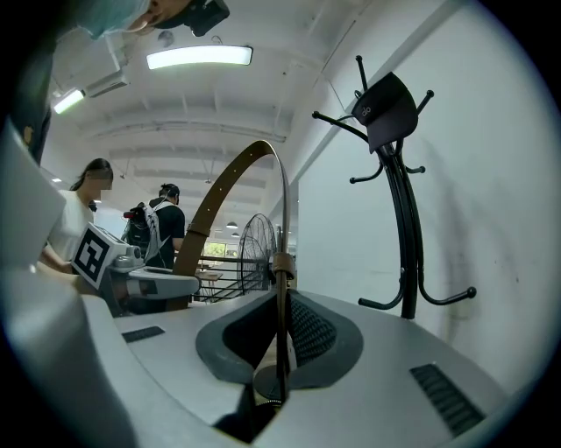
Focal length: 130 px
What distance separates the surface at (x=300, y=228) from the camera? Measure in m.
1.53 m
Please compute the straight-line distance between the surface at (x=172, y=145) and the surface at (x=200, y=154). Measure in m.
0.88 m
Could you estimate how far the surface at (x=326, y=219) is from the camera? Measure in m.
1.04 m
Which one is deeper in the image, the surface at (x=172, y=145) or the surface at (x=185, y=161)?
The surface at (x=185, y=161)
